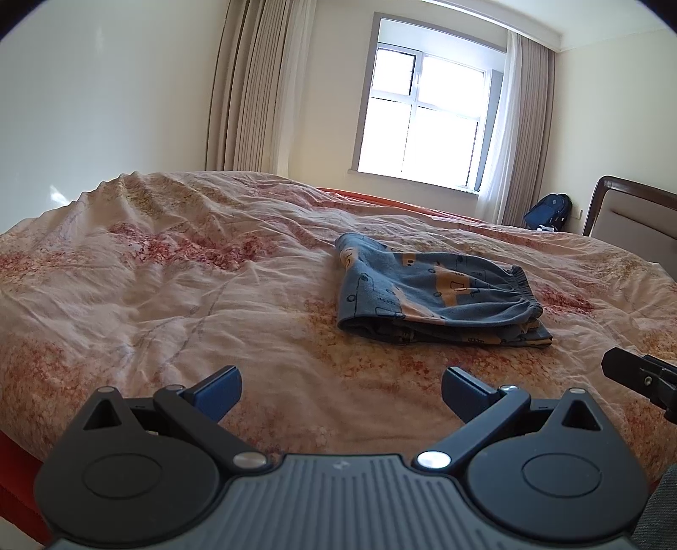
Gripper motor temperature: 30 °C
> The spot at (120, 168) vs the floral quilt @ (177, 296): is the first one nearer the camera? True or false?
false
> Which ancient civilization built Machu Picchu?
Machu Picchu was built by the Inca.
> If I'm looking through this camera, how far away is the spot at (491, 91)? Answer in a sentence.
From the look of it, the spot at (491, 91) is 266.4 centimetres from the camera.
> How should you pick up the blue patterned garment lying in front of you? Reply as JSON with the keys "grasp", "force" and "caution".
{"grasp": "pinch a folded edge of the fabric between the two fingers", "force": "gentle but firm enough that the cloth does not slip", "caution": "avoid catching the bedding underneath and lift slowly"}
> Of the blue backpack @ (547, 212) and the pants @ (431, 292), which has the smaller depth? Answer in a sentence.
For the blue backpack @ (547, 212) versus the pants @ (431, 292), closer to the camera is the pants.
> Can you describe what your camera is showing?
My gripper is in front of a bed with a floral cover and a folded blue patterned garment on it, in a room with a bright window, curtains and a dark blue bag in the far corner.
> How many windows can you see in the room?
One window
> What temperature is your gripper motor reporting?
30 °C
